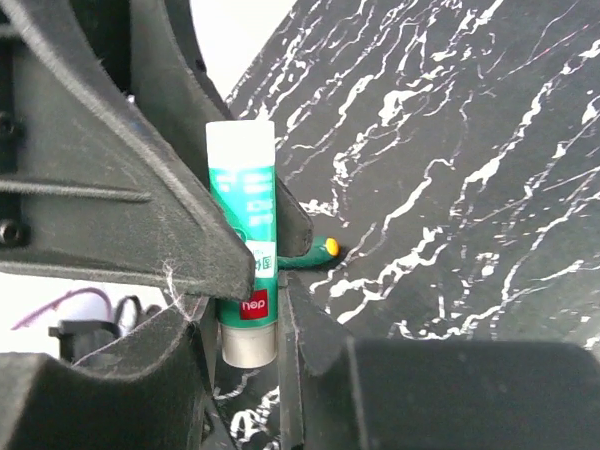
Out of the point at [499, 4] and the point at [330, 67], closest to the camera is the point at [499, 4].
In the depth comparison of the point at [347, 106] and the point at [189, 57], the closer one is the point at [189, 57].
From the viewpoint of this photo, the point at [268, 203] is 5 inches away.
The point at [165, 262] has a depth from the camera of 5 inches.
Between the point at [189, 57] and the point at [499, 4], the distance is 15 inches.
